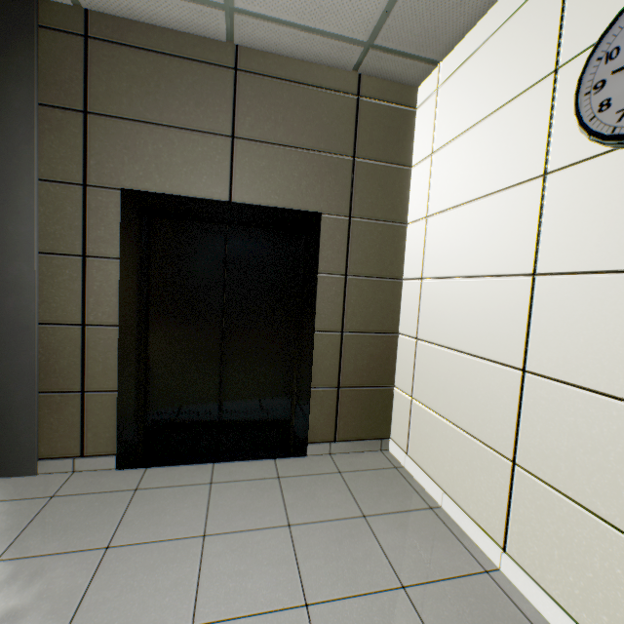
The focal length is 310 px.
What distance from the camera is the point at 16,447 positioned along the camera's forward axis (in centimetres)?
223

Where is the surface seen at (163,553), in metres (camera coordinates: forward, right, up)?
(1.69, -0.80, -1.30)

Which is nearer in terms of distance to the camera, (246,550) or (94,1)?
(246,550)

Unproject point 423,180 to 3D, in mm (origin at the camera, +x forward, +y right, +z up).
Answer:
(2604, 932, 1094)

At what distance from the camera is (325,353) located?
2744 mm

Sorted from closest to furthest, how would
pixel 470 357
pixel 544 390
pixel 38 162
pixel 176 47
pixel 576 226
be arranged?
pixel 576 226 < pixel 544 390 < pixel 470 357 < pixel 38 162 < pixel 176 47

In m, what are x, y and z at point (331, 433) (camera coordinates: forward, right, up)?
(2.82, 0.18, -1.10)

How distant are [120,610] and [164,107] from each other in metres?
2.98

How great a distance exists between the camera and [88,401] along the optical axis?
2.34 metres

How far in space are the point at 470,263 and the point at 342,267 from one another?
103 cm

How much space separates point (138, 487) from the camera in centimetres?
221

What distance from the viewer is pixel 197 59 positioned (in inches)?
91.4

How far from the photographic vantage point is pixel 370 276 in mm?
2785

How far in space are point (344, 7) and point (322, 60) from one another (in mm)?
499

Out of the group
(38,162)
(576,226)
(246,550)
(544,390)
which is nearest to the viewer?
(576,226)

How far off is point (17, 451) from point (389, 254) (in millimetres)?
3241

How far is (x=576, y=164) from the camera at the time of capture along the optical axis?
1.42 m

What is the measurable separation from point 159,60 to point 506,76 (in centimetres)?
233

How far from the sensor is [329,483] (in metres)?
2.39

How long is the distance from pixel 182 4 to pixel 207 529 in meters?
3.35

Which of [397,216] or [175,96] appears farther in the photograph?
[397,216]

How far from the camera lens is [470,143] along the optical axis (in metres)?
2.09
